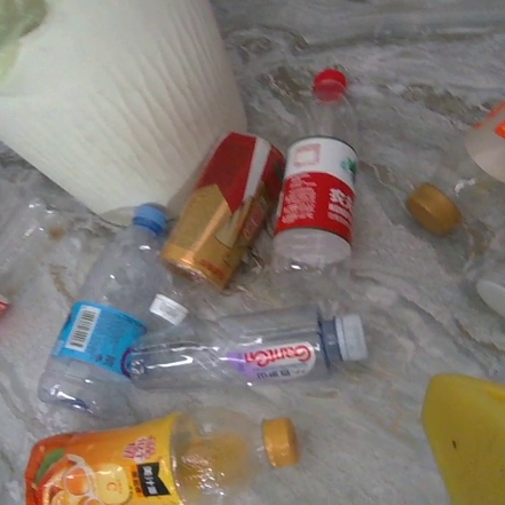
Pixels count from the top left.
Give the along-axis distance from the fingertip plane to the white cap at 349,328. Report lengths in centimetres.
18 centimetres.
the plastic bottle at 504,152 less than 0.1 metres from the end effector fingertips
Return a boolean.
False
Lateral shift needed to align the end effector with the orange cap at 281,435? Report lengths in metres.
0.05 metres right.
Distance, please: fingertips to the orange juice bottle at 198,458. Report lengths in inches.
10 inches.
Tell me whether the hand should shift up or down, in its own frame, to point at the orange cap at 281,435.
Down.
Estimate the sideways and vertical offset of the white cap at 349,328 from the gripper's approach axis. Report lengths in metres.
0.10 metres right, 0.12 metres down.
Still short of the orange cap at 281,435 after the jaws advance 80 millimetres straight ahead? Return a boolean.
True
